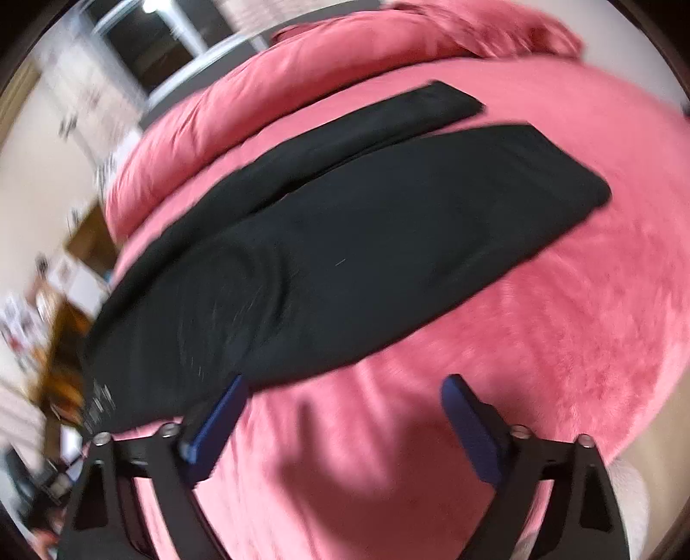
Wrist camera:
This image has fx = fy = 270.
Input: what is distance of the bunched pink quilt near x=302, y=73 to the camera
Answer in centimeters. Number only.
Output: 42.0
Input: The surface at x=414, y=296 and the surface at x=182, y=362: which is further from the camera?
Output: surface at x=182, y=362
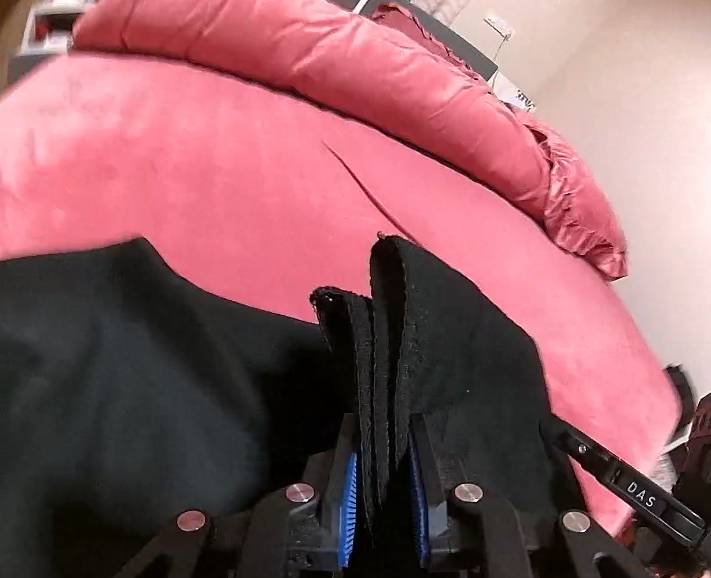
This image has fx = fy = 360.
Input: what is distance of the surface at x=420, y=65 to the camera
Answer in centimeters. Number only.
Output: 60.7
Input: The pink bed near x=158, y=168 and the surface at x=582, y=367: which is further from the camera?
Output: surface at x=582, y=367
